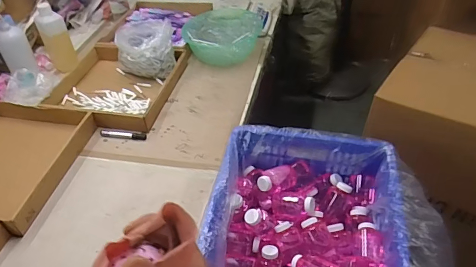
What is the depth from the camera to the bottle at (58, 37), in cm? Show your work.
Opposite edges: (42, 2), (69, 72)
Real size parallel to the image plane ≈ 25.5 cm
Size in the image = √((69 - 42)² + (72 - 2)²) = 75 px
Focal length ≈ 370 px
Depth = focal length × real size / size in the image = 370 × 25.5 / 75 = 125.8 cm
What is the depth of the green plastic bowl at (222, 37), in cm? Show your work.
Opposite edges: (181, 29), (262, 28)
Real size parallel to the image plane ≈ 28.2 cm
Size in the image = √((262 - 181)² + (29 - 28)²) = 81 px
Depth = focal length × real size / size in the image = 370 × 28.2 / 81 = 128.8 cm
